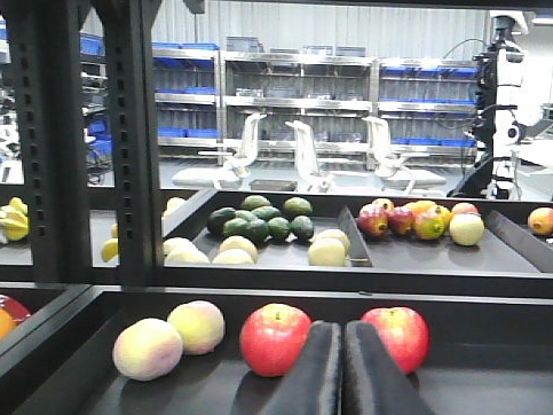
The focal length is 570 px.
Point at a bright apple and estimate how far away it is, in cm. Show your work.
Pixel: (274, 331)
Opposite edges: (255, 371), (288, 305)
Apparent span = sqrt((288 - 255)**2 + (371 - 305)**2) = 74 px
Real span ~ 9.2 cm
Depth = focal length * real span / apparent span = 570 * 9.2 / 74 = 70.9 cm
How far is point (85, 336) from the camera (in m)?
0.778
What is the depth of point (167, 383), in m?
0.723
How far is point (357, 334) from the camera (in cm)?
11.2
